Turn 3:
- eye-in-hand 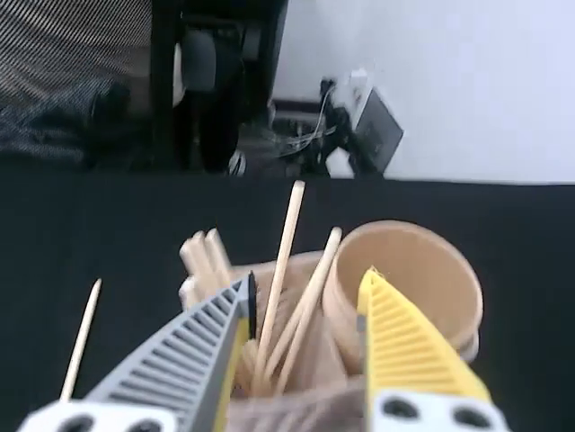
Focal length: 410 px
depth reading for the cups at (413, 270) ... 246 mm
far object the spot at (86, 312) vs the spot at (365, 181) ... the spot at (365, 181)
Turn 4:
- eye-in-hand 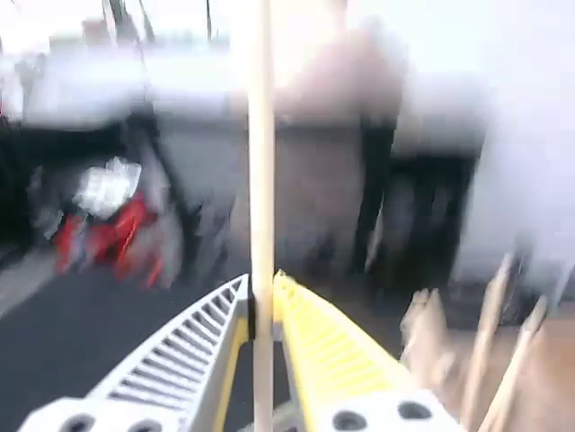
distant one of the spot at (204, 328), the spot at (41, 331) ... the spot at (41, 331)
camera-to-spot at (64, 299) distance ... 575 mm
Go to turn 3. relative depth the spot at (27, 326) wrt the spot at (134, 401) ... 260 mm
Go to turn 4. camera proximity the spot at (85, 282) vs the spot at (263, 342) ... the spot at (263, 342)
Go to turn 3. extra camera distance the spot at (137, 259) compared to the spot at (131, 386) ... 317 mm
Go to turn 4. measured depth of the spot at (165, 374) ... 83 mm
